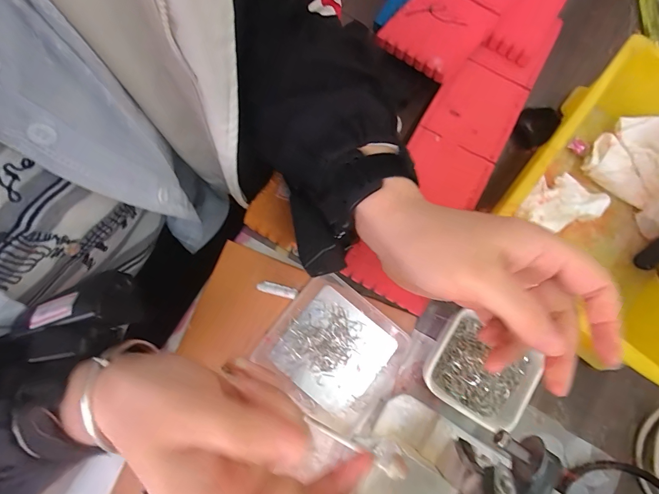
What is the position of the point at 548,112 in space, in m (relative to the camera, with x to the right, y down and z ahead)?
(0.215, -0.132, 0.349)

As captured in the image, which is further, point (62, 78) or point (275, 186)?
point (275, 186)

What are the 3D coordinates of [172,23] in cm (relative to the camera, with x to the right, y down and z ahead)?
(-8.3, -11.8, 18.7)

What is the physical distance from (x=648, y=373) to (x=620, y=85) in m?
0.262

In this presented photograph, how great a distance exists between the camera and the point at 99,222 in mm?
250

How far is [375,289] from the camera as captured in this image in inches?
12.05

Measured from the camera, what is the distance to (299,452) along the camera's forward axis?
153 mm

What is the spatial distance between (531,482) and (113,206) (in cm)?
30.5

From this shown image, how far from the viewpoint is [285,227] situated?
32.5 cm

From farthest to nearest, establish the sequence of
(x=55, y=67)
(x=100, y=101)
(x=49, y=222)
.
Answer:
(x=49, y=222) > (x=100, y=101) > (x=55, y=67)

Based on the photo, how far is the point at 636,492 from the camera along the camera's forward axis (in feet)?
1.023

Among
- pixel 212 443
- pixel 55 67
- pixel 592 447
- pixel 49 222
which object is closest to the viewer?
pixel 212 443

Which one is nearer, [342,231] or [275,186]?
[342,231]

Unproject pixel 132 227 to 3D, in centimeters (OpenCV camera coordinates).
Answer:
(-16.8, -1.7, 30.3)

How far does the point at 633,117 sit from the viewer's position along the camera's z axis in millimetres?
339

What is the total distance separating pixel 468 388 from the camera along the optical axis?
29.4 cm

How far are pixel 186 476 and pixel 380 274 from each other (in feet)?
0.640

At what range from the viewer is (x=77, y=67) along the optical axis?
0.185 meters

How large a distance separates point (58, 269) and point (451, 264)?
255mm

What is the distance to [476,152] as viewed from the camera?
1.099 feet

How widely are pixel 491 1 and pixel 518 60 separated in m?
0.062

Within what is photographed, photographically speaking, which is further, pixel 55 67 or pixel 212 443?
pixel 55 67

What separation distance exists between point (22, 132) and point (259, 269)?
186mm
